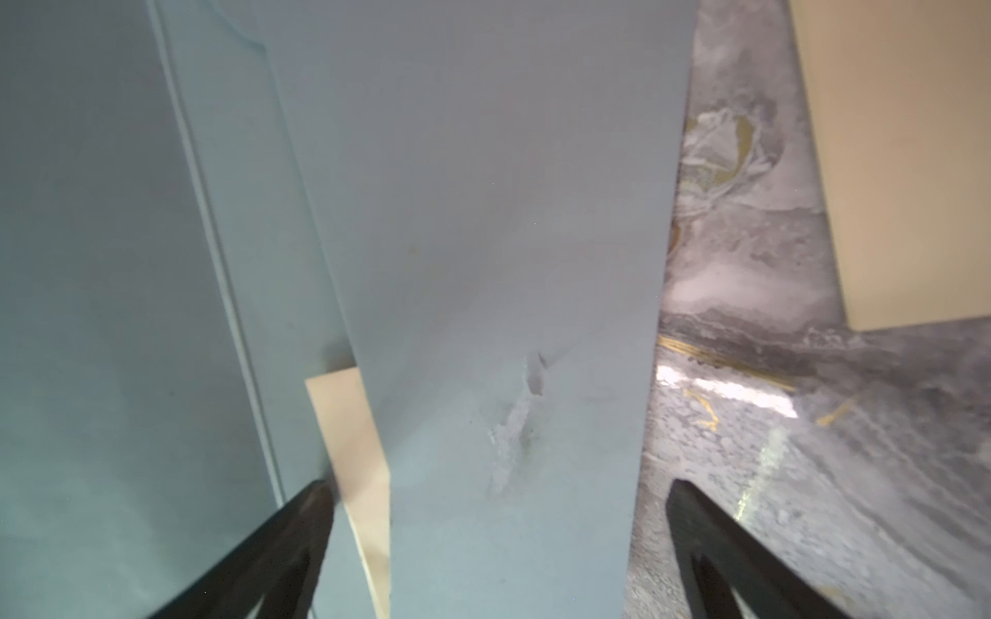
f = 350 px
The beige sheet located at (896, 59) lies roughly 0.127m from the fingertips.
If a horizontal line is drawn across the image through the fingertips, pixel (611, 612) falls below it.
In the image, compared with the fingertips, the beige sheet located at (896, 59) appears higher.
